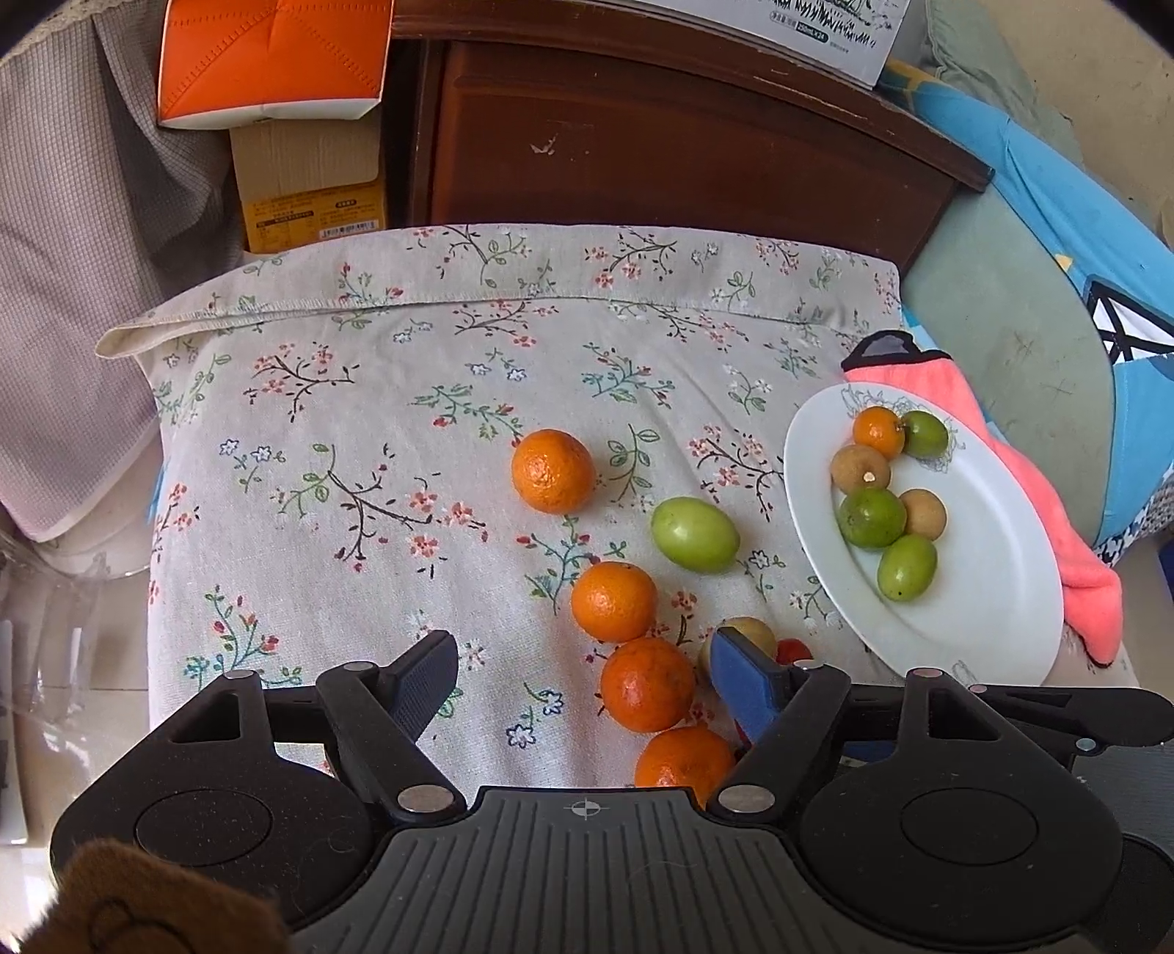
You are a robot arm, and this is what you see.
In a list sorted by increasing x-coordinate, would an object exactly at the image centre come before or after the floral cloth near <348, 395>?
=> after
Say the cardboard box near <307, 177> is blown leftward. Does it drift toward the edge or the middle of the image?
=> the edge
